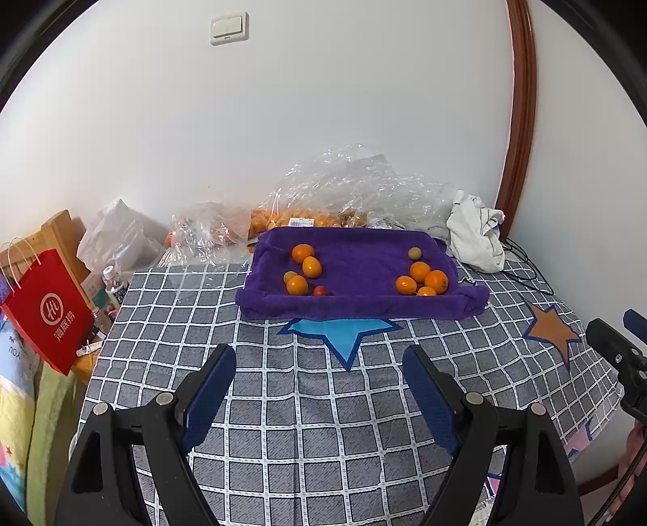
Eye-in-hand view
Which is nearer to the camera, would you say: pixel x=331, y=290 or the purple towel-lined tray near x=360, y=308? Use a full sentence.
Pixel x=331, y=290 and the purple towel-lined tray near x=360, y=308 differ in depth, and the closer of them is the purple towel-lined tray near x=360, y=308.
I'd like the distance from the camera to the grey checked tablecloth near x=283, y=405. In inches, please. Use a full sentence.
The grey checked tablecloth near x=283, y=405 lies at roughly 10.1 inches from the camera.
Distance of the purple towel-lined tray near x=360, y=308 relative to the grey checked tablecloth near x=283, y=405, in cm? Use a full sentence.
The straight-line distance between the grey checked tablecloth near x=283, y=405 and the purple towel-lined tray near x=360, y=308 is 17.1 centimeters.
